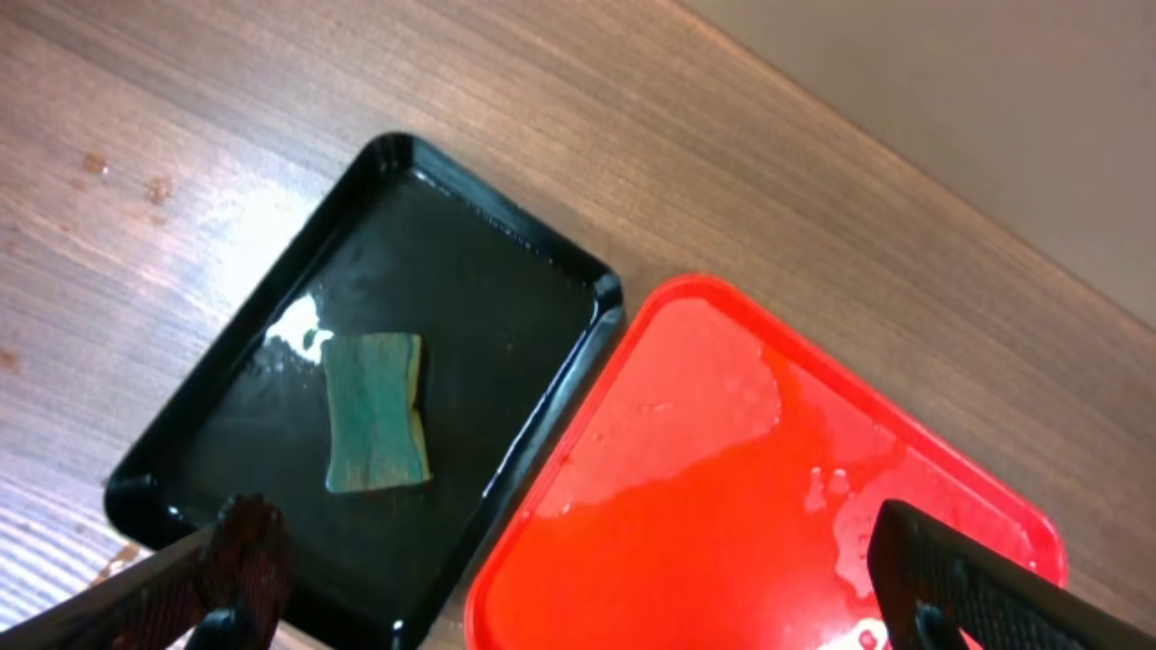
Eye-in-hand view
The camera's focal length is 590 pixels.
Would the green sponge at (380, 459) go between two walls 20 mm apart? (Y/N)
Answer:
N
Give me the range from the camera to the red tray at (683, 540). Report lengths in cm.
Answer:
~40.4 cm
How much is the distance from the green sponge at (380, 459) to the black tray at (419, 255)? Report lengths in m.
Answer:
~0.132 m
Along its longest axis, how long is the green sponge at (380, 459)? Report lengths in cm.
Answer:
~9.0 cm
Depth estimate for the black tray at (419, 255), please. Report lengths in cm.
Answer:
~38.6 cm
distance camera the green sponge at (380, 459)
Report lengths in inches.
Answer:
~13.4 in
